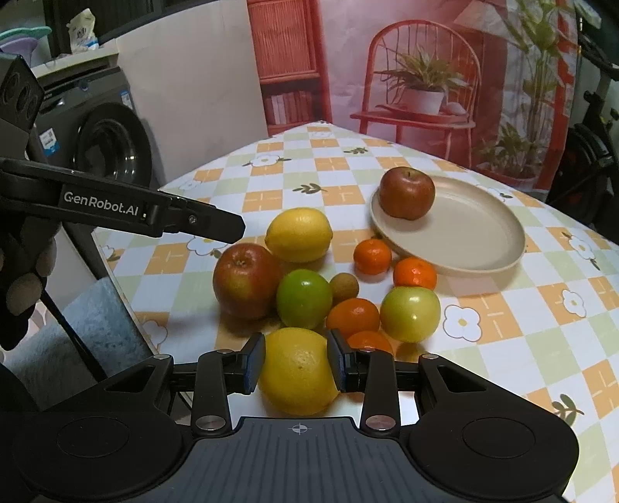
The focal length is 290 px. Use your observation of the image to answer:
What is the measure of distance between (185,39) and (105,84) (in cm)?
38.8

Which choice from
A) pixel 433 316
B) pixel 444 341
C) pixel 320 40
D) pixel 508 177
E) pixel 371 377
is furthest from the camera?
pixel 508 177

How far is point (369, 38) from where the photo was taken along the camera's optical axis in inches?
24.95

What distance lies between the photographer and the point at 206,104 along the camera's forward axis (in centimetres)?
105.8

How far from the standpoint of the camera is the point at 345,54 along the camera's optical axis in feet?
2.226

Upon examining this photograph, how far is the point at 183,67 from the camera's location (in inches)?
36.75

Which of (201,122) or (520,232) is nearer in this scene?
(520,232)

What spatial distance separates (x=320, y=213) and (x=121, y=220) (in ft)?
0.652

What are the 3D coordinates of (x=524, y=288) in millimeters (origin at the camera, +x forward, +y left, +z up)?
(235, -241, -19)

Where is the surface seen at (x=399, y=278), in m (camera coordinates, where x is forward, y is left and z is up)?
(0.237, -0.087, -0.007)

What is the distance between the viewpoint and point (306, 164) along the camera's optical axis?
47.1 centimetres

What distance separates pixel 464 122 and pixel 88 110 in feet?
4.493

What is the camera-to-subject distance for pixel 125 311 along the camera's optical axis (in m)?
0.278

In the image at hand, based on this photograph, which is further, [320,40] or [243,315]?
[320,40]

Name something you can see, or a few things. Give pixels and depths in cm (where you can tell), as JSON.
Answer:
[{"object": "small brown fruit", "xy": [344, 287], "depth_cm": 23.8}, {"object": "large yellow citrus", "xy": [298, 372], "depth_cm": 13.4}, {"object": "beige plate", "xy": [484, 248], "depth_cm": 27.9}, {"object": "checked counter", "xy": [561, 348]}]

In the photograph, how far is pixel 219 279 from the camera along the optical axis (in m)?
0.221

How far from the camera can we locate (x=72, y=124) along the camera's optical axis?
2.219ft

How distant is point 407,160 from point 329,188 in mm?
180
